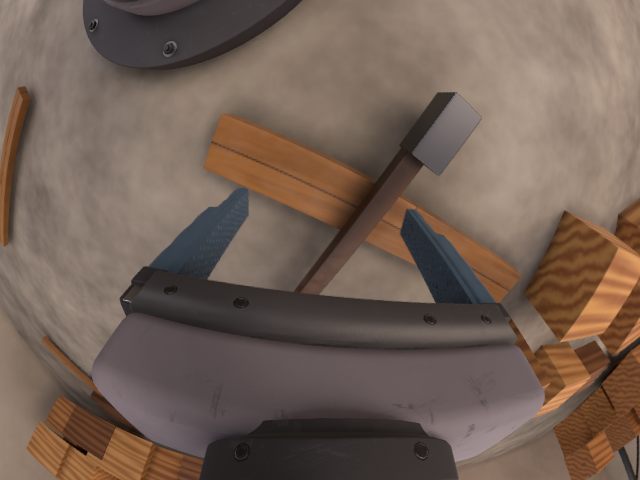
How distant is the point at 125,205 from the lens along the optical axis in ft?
1.407

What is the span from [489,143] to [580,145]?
28.2 cm

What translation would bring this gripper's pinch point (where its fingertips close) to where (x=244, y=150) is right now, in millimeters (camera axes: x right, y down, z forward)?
(-114, -105, 137)

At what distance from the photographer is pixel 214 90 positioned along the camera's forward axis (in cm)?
33.4

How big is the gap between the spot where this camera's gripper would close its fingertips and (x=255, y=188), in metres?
0.201

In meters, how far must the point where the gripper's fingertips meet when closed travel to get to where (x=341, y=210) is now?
0.181

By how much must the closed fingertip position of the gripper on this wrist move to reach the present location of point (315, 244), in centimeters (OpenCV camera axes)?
(-1.4, 3.1, 25.3)

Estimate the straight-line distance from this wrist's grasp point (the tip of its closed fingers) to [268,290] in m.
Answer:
0.136

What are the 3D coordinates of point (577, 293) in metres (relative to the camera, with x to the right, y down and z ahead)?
(0.539, 0.112, 0.337)

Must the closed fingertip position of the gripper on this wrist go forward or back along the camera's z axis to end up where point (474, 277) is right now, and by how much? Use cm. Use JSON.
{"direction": "back", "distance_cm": 8.8}

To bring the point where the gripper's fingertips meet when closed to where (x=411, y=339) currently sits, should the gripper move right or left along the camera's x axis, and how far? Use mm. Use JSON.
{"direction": "right", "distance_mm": 20}

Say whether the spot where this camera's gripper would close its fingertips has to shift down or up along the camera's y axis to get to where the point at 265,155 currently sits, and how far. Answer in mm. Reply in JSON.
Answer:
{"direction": "up", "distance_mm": 97}

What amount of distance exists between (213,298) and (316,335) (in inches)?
1.28

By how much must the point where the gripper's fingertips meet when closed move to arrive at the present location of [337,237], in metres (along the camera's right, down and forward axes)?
(0.020, 0.020, 0.174)

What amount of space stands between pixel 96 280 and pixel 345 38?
0.830 metres

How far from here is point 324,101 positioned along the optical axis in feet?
1.131

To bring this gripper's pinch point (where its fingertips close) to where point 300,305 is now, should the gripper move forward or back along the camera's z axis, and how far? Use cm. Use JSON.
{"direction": "back", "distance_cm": 13.2}

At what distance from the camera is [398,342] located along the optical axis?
6.5 centimetres

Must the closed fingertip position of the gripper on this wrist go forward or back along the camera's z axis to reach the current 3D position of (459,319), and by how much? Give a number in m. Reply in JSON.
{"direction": "back", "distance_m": 0.132}

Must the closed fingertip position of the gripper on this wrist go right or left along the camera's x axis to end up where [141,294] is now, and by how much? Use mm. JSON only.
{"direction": "left", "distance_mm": 62}
